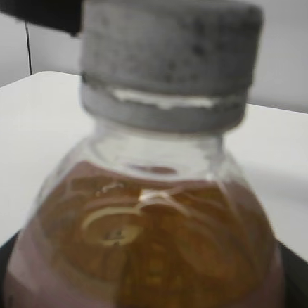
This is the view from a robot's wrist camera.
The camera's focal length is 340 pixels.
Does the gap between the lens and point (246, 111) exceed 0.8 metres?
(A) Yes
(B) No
B
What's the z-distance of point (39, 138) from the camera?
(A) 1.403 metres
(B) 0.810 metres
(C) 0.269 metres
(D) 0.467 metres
D
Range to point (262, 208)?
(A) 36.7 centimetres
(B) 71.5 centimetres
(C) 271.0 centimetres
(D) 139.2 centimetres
A
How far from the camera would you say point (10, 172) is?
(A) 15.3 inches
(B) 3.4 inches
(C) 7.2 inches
A
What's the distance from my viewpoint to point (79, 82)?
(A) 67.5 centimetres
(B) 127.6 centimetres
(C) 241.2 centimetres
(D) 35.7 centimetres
A
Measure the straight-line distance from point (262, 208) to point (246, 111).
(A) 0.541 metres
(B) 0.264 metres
B
